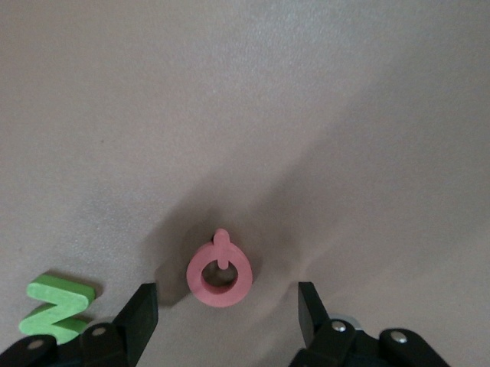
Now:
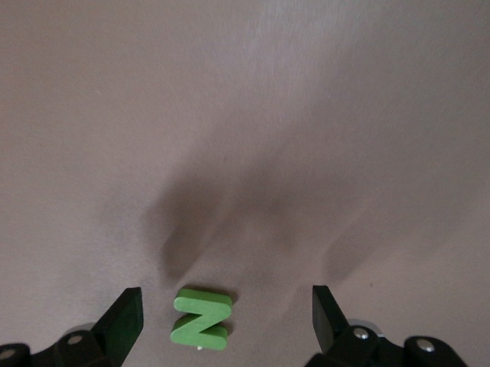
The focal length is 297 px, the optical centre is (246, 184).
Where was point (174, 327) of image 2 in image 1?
[26, 316]
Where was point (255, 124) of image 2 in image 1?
[136, 110]
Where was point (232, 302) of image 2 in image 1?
[96, 296]
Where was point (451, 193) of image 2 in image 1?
[330, 209]
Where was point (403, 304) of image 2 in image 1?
[275, 319]
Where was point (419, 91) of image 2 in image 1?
[305, 101]
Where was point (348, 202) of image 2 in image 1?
[226, 205]
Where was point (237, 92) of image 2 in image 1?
[121, 74]
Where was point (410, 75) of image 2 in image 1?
[298, 84]
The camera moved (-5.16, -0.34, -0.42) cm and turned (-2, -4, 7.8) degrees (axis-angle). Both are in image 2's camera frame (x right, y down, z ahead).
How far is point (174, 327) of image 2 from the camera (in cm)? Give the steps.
Same point in image 1: (26, 316)
Lens distortion: small
Without the rotation = (26, 316) rotated by (2, 4, -7.8) degrees = (77, 324)
Disparity in x = 77 - 174 = -97 px
Pixels from centre = 77 - 246 = -169 px
Depth = (focal length · move right - pixels from centre · move ahead) / disparity = (297 · (-5.16) - (-169) · (-0.42)) / (-97) = (-1532.52 - 70.98) / (-97) = -1603.5 / (-97) = 16.5 cm
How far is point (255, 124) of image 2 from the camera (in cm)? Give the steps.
Same point in image 1: (136, 110)
Lens distortion: small
Without the rotation = (136, 110) rotated by (2, 4, -7.8) degrees = (149, 115)
Disparity in x = 149 - 255 = -106 px
Pixels from centre = 149 - 246 = -97 px
Depth = (focal length · move right - pixels from centre · move ahead) / disparity = (297 · (-5.16) - (-97) · (-0.42)) / (-106) = (-1532.52 - 40.74) / (-106) = -1573.26 / (-106) = 14.8 cm
